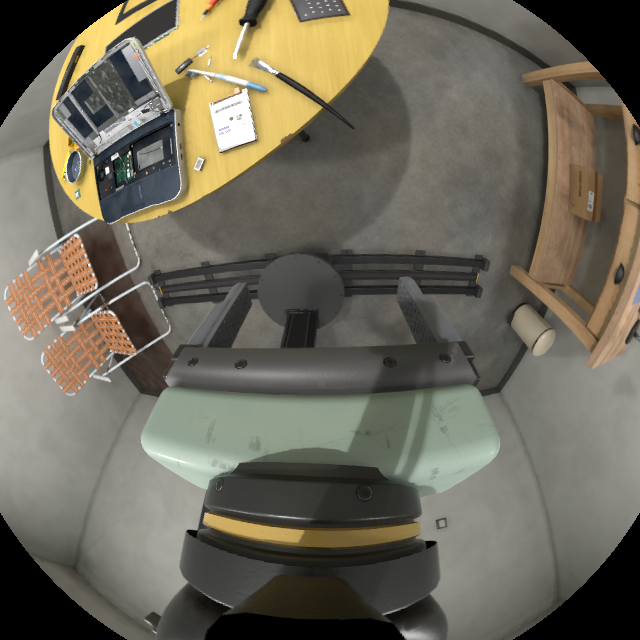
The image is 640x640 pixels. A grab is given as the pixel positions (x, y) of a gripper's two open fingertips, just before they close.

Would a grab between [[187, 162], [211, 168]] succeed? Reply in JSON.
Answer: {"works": false, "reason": "blocked"}

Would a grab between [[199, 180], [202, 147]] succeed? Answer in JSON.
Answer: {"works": true}

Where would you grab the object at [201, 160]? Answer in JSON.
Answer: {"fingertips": [[197, 179], [203, 148]]}

